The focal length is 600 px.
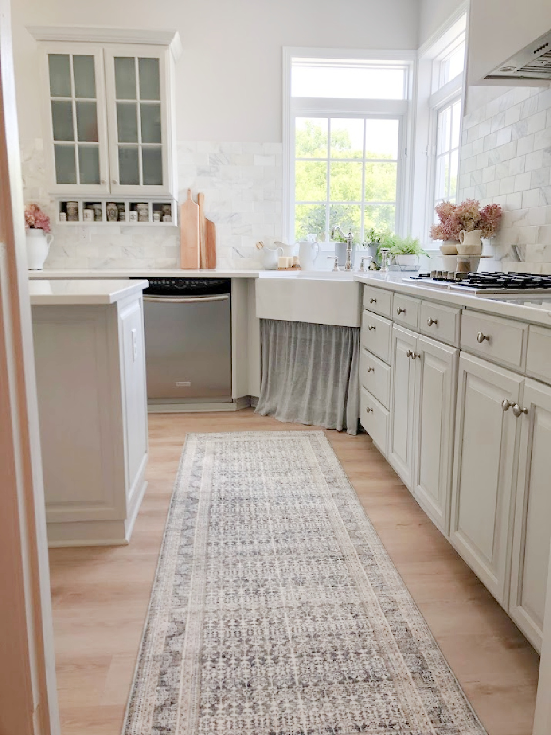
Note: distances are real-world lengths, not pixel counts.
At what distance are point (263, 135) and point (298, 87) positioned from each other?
1.44 ft

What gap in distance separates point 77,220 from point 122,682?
329 centimetres

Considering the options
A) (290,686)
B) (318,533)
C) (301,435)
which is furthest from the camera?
(301,435)

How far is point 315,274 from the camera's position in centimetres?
409

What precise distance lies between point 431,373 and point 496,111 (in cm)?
163

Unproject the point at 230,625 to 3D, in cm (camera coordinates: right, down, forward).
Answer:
(-12, 70, 162)

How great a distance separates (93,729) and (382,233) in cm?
336

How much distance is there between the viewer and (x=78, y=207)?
4.02 meters

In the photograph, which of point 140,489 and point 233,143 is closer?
point 140,489

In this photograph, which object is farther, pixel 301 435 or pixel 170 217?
pixel 170 217

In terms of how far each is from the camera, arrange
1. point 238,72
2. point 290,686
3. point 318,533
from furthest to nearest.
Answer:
point 238,72 > point 318,533 > point 290,686

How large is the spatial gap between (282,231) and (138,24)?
1656mm

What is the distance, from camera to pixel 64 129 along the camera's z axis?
3.80 m

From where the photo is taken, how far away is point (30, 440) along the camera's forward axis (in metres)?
0.78

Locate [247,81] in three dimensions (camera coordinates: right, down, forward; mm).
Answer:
(-195, -1958, 4117)

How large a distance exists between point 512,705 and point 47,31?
407 cm

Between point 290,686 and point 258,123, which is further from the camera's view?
point 258,123

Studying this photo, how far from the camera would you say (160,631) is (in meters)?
1.60

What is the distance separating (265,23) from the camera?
407cm

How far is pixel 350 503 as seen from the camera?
242 cm

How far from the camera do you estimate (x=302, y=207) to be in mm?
4395

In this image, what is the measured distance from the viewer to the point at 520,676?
143 cm

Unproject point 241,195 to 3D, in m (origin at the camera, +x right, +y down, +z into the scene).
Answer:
(-0.24, -1.21, 4.24)
